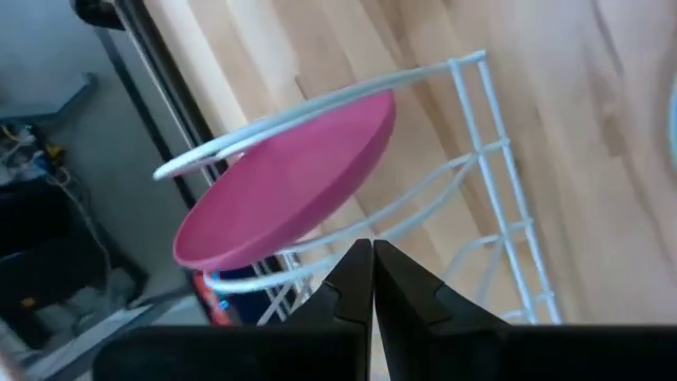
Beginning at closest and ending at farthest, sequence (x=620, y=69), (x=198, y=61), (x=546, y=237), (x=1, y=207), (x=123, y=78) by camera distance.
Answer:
(x=620, y=69)
(x=546, y=237)
(x=198, y=61)
(x=123, y=78)
(x=1, y=207)

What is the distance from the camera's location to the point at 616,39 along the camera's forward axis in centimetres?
23.0

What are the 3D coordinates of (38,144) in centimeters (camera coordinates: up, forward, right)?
(27.6, 188.5, -168.4)

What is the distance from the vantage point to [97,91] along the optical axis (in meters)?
1.65

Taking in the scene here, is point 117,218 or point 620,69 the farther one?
point 117,218

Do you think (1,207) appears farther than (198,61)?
Yes

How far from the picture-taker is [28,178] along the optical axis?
2.00 m

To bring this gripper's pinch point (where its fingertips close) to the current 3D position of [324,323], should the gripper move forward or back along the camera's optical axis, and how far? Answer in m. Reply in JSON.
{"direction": "back", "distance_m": 0.052}

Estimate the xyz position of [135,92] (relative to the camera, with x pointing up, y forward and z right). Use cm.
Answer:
(46.5, 155.5, -94.1)

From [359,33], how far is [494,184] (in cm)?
17.4

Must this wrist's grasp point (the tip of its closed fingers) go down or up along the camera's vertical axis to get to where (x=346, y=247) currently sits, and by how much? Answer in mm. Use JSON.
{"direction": "down", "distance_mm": 38}

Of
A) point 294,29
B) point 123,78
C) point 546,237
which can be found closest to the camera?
point 546,237

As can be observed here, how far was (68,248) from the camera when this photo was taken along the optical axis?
1820mm

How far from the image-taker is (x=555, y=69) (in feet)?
0.81

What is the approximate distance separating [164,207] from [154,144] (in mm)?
325

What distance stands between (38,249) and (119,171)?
21.69 inches

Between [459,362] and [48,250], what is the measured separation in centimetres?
230.4

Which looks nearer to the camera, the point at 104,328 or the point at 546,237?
the point at 546,237

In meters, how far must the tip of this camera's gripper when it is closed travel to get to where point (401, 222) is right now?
0.23

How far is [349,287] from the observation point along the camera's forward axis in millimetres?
72

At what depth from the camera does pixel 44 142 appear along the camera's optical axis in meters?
1.92

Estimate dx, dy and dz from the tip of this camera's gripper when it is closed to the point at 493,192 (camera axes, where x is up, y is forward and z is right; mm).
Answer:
(21, 181, 119)

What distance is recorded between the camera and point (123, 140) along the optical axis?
168.5 cm

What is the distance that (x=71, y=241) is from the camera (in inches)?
72.74

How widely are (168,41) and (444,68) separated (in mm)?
301

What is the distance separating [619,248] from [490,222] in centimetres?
9.6

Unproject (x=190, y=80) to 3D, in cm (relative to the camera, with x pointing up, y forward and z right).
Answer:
(12.7, 38.1, -16.8)
